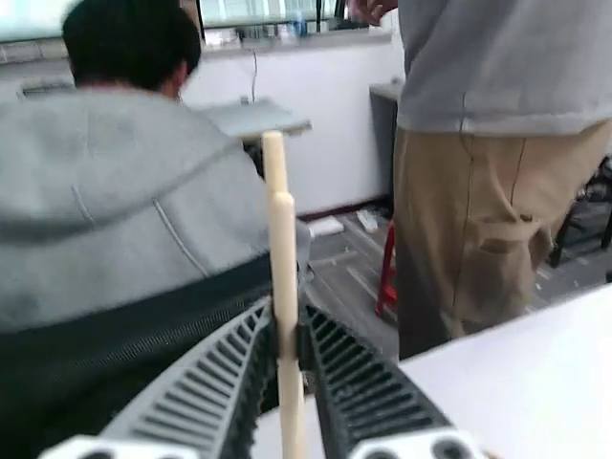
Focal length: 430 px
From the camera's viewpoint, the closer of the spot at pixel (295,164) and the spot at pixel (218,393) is the spot at pixel (218,393).
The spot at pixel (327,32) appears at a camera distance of 1.9 m.
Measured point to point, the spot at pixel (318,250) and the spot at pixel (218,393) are 1.8 m apart.
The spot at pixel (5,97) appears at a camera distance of 1.6 m.
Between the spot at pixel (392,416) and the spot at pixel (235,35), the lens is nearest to the spot at pixel (392,416).
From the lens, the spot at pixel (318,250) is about 1.9 m away.
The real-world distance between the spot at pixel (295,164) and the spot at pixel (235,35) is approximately 0.6 m.
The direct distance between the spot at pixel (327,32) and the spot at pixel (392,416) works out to 2.1 m.
